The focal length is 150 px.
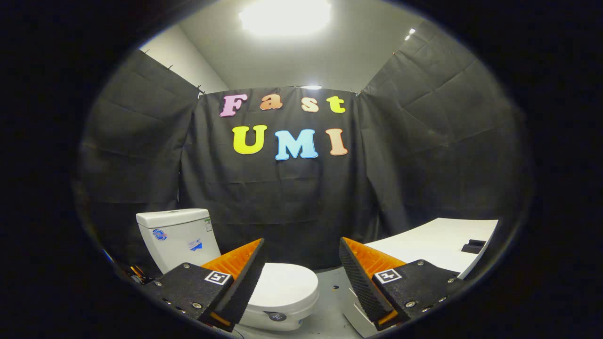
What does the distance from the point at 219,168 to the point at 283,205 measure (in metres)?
0.625

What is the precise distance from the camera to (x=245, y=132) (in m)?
1.212

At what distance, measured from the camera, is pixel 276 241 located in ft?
3.533

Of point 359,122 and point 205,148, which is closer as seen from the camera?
point 205,148

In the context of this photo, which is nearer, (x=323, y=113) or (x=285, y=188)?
(x=285, y=188)

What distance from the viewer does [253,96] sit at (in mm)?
1322

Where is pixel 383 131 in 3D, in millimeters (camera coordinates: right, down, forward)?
(624, -414, 1106)

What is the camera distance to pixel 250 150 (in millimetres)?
1189

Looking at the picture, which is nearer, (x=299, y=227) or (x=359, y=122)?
(x=299, y=227)

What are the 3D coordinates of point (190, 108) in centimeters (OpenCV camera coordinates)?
(-119.4, -78.4, 109.3)

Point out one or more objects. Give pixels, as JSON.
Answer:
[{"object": "white worktop", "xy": [438, 240]}, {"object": "tank", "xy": [176, 235]}]

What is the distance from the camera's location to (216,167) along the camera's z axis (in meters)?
1.102

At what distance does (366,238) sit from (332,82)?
9.195ft

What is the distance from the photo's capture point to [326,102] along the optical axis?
1.444 meters

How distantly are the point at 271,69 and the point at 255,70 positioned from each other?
0.953 feet

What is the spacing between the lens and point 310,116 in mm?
1363

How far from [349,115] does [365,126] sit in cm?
24.9

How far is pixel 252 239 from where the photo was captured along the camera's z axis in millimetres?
1041
